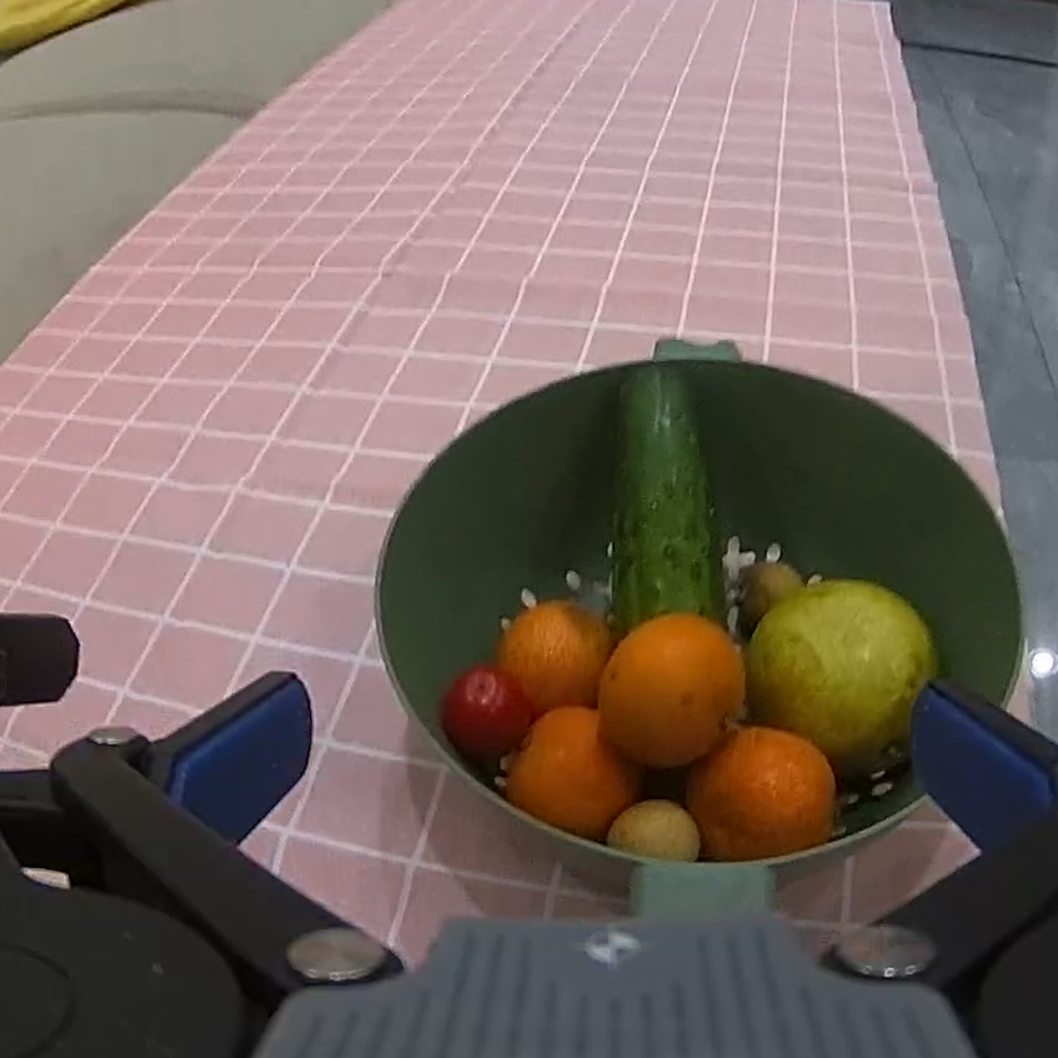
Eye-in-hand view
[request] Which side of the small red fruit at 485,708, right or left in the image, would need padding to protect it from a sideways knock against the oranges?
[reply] right
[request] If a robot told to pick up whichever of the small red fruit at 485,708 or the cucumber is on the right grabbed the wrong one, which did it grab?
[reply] the small red fruit
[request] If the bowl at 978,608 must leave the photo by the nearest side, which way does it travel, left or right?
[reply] right
